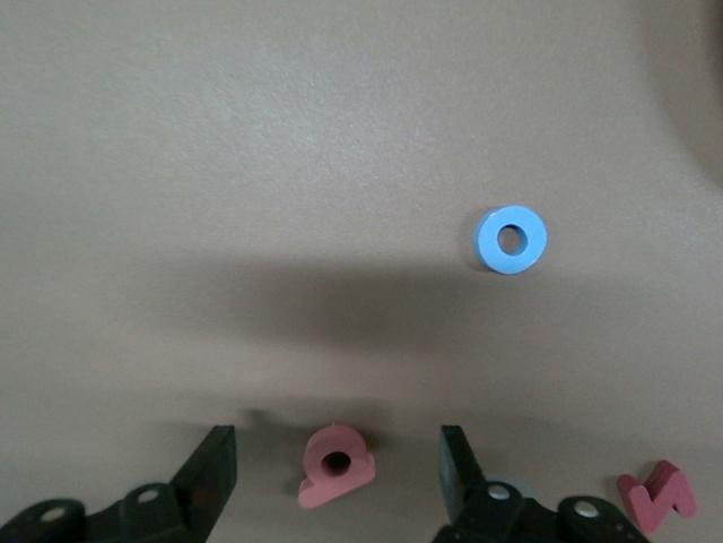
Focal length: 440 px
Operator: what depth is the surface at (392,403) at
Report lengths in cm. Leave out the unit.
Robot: 18
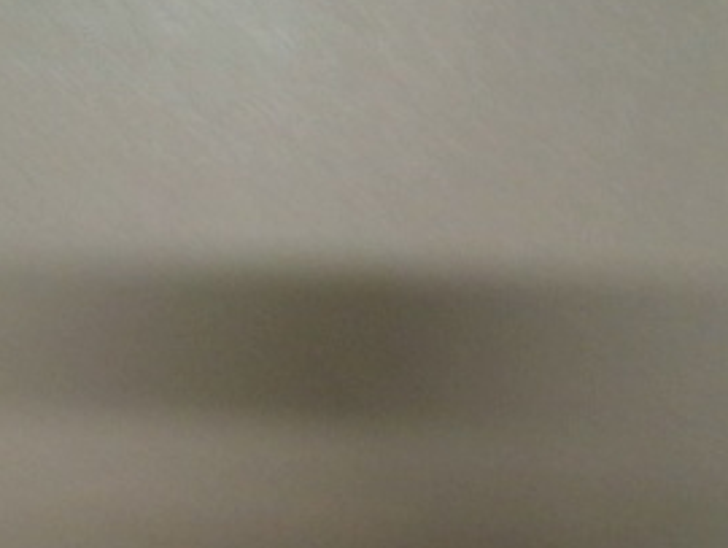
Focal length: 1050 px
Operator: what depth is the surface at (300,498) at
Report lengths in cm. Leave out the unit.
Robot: 22
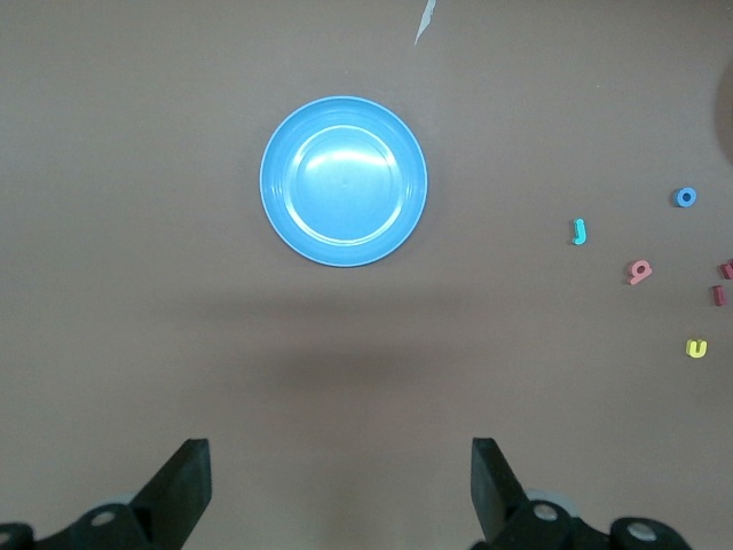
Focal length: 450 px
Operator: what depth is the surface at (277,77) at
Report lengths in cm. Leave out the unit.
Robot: 52
